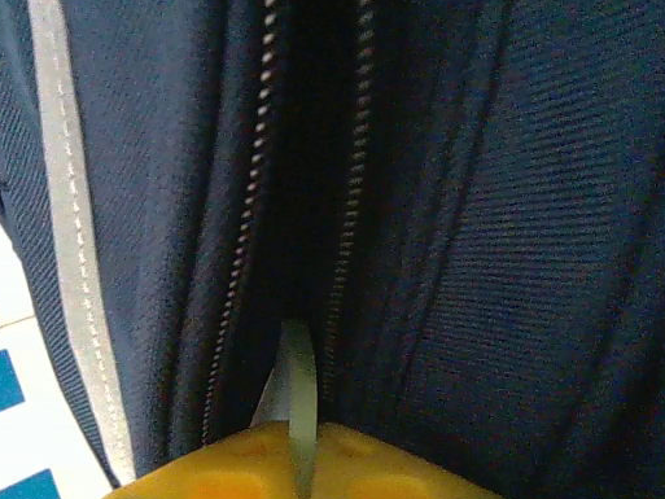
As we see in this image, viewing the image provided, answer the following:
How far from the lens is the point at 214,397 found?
0.076 m

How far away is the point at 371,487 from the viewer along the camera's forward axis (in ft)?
0.227

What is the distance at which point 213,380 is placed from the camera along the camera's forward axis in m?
0.074

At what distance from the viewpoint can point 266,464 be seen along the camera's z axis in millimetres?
72

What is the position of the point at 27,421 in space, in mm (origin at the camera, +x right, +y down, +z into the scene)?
(-464, 263, 732)

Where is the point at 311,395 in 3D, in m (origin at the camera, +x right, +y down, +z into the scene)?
(-0.003, 0.022, 0.076)

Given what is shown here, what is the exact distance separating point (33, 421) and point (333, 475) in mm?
840

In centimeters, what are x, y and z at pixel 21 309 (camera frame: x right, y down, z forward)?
(-51.4, 9.8, 79.9)

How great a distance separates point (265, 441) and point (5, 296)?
830 millimetres

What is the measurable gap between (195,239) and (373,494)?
0.139ft

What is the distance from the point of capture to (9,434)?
71.4 centimetres

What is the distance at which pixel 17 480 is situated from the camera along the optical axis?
2.262 feet

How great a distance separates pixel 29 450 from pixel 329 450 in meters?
0.825

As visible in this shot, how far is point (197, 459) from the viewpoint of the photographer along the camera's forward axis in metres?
0.072

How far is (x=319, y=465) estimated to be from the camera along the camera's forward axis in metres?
0.072

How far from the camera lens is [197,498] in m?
0.066
